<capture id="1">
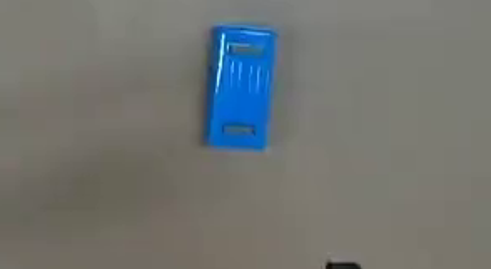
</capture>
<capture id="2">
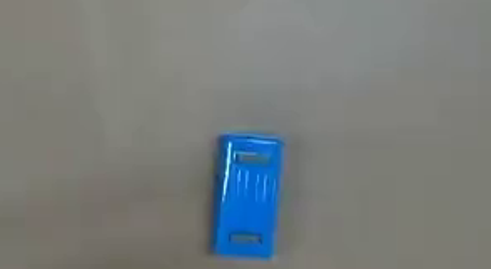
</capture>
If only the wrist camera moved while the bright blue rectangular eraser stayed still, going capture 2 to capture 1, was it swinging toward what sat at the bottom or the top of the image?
the bottom
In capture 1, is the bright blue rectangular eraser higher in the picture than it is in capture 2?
yes
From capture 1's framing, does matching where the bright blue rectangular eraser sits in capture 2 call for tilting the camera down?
no
